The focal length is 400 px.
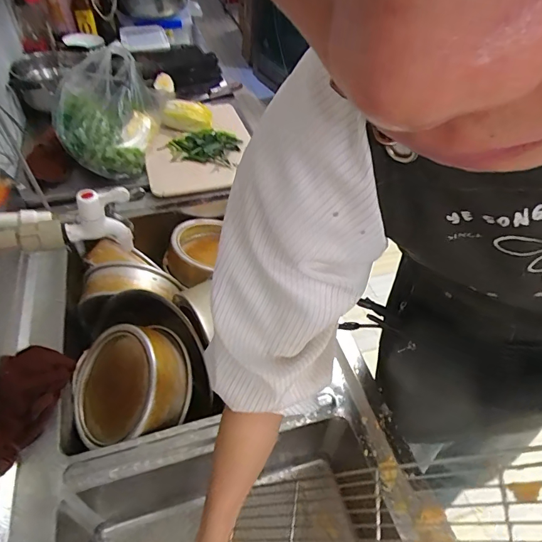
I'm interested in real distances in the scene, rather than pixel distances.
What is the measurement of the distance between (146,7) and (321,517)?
1.49m

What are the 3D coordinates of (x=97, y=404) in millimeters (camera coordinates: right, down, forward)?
(-281, 216, 652)

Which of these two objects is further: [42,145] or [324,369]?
[42,145]

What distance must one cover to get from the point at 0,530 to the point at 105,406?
19.2 centimetres

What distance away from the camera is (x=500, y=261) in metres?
0.31

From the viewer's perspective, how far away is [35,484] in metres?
0.53

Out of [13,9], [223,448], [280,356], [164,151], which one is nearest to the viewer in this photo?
[280,356]

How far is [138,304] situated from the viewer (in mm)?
734

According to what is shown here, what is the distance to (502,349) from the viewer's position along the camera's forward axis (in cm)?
48.7

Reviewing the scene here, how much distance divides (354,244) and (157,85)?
43.25 inches

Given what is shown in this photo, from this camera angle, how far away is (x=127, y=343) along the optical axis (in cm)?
66.1

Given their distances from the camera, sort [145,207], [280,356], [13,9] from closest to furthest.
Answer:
[280,356]
[145,207]
[13,9]

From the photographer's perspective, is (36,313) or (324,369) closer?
(324,369)

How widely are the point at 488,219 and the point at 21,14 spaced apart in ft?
4.67

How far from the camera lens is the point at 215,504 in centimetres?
47.4

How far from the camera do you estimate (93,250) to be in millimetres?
820

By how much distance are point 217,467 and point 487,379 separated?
1.146 ft

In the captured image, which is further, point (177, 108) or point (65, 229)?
point (177, 108)

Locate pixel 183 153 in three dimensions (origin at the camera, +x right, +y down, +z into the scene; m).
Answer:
(-0.217, -0.292, 1.000)

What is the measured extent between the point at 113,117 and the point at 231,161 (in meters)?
0.28

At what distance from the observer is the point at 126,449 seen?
1.839 ft

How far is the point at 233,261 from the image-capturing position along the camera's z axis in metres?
0.37

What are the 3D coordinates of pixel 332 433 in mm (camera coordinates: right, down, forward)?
(101, 265, 656)
